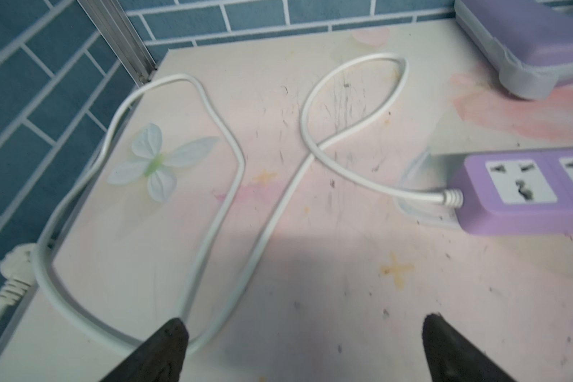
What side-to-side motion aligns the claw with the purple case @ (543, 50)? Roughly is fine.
right 8 inches
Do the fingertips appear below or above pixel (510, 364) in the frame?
above
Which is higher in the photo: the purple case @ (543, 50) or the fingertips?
the purple case @ (543, 50)
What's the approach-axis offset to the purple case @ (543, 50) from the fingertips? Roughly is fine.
around 7 inches
